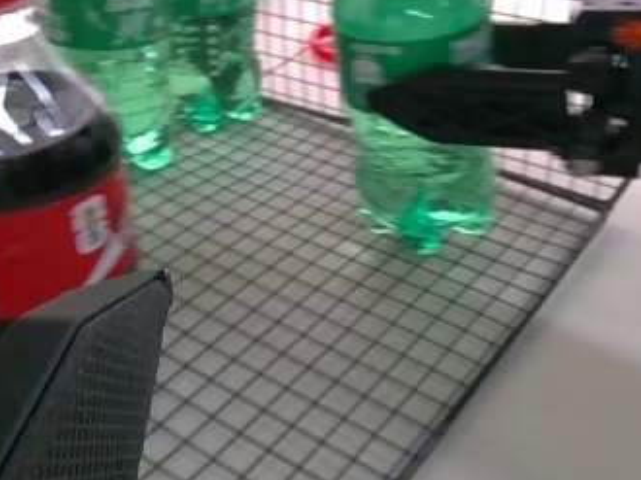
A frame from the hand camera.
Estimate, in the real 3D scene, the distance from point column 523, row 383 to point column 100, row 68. 23.3 cm
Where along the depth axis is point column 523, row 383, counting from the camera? 28.9 cm
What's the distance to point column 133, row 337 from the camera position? 9.2 cm
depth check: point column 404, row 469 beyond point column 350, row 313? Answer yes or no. No
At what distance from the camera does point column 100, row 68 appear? 35.8 cm
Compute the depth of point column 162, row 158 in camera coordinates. 40.9 cm
